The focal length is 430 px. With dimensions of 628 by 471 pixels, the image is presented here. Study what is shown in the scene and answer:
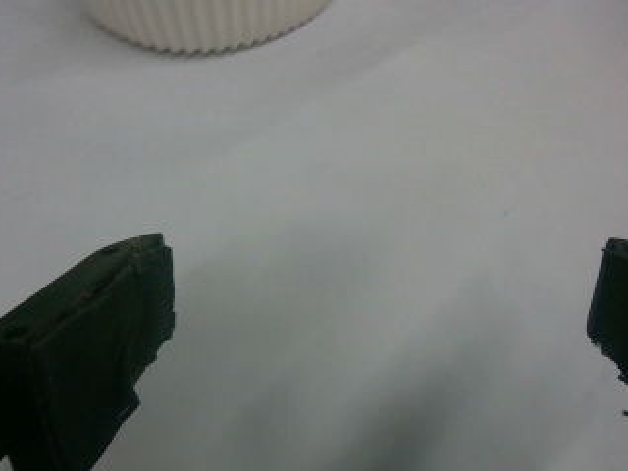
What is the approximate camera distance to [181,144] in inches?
7.14

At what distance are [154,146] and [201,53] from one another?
0.065 m

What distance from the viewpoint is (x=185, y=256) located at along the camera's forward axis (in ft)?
0.500

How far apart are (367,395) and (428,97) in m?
0.145

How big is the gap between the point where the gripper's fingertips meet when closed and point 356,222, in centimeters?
5.1

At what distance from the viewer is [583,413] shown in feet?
0.414

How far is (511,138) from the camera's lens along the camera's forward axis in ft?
0.629

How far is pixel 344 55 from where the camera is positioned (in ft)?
0.722

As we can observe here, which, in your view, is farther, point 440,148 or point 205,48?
point 205,48

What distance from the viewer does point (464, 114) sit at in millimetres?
199

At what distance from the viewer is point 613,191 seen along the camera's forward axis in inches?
6.95

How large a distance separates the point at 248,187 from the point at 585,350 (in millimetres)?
135

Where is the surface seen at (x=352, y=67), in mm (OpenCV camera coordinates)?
(20, -85, 215)

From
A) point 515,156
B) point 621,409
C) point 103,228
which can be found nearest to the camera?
point 621,409

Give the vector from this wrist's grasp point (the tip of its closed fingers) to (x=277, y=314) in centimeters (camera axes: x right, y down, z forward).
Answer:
(-2.8, 1.9, 2.9)

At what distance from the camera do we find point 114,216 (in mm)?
160

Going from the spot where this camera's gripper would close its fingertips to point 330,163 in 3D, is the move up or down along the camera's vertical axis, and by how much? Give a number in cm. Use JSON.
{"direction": "up", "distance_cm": 3.8}

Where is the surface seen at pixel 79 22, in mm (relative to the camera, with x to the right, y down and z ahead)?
(-121, -110, 226)

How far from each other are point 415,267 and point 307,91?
4.07 inches

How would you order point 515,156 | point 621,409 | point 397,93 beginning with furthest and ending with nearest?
point 397,93 > point 515,156 > point 621,409

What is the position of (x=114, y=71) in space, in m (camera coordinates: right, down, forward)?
(-0.093, -0.077, 0.205)

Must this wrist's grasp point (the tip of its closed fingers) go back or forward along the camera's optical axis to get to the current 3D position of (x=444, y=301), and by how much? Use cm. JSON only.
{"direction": "forward", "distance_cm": 3.3}

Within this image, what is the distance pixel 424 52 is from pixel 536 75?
61 millimetres

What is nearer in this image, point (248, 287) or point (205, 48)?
point (248, 287)

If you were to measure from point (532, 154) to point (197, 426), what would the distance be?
173mm

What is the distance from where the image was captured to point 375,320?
14.1 centimetres

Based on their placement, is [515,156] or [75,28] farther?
[75,28]
